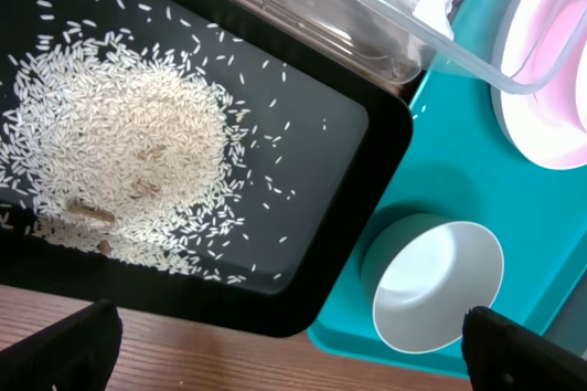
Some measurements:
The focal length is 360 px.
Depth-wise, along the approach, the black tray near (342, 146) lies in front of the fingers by 18.5 centimetres.
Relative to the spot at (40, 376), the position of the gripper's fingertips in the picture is higher.
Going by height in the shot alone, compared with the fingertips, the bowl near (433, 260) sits higher.
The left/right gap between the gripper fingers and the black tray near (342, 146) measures 3.7 centimetres right.
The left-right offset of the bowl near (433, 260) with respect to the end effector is 12.7 centimetres right.
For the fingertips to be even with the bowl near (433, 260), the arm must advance 19.6 centimetres.
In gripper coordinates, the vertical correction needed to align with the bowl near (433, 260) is 12.7 centimetres down.
